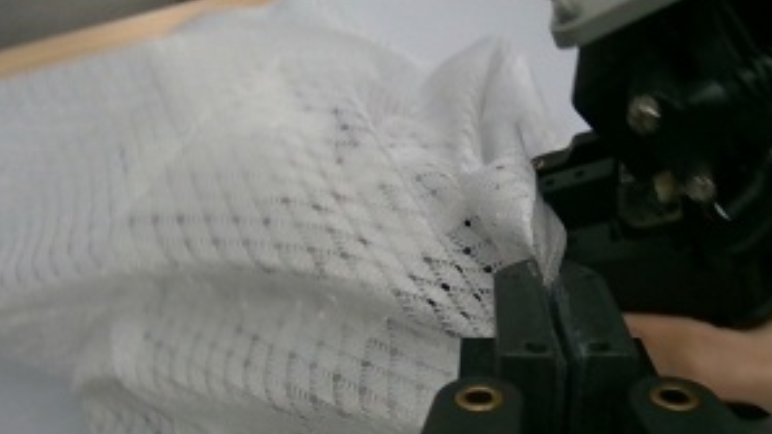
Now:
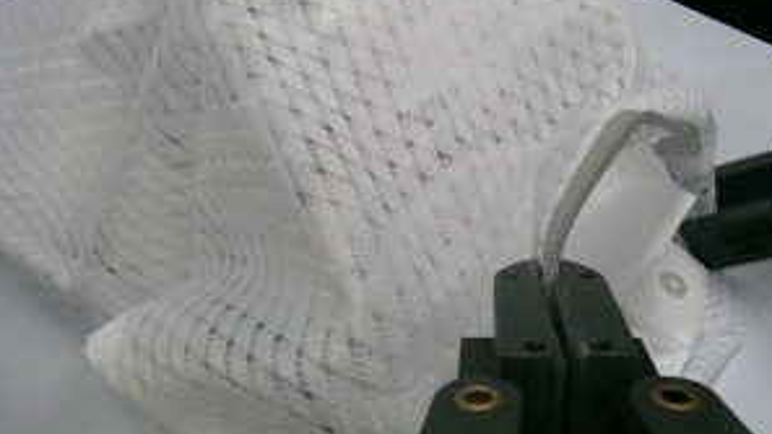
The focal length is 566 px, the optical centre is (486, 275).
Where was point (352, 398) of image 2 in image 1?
out of view
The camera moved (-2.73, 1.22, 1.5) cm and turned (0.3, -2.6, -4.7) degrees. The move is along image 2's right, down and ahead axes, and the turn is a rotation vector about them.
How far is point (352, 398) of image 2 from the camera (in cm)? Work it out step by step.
Match in image 1: out of view, so can't triangulate
Estimated depth ~ 14.0 cm
